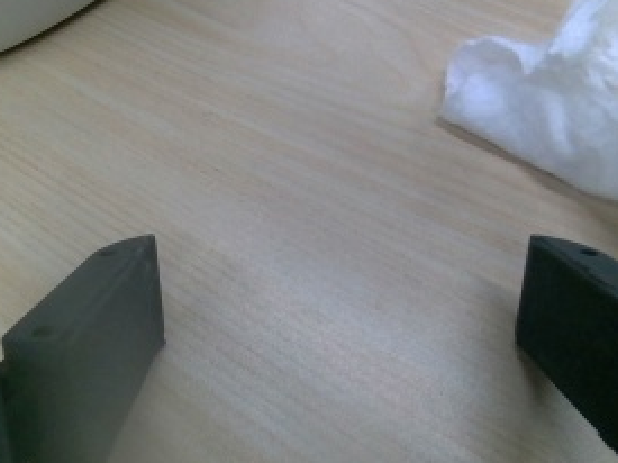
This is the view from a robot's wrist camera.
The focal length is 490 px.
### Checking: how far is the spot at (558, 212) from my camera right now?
121 mm

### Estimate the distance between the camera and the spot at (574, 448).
95 mm

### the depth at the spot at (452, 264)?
114 mm

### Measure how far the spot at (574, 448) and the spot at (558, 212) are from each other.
55 mm

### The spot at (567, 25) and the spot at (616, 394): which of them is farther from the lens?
The spot at (567, 25)

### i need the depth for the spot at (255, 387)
99 mm

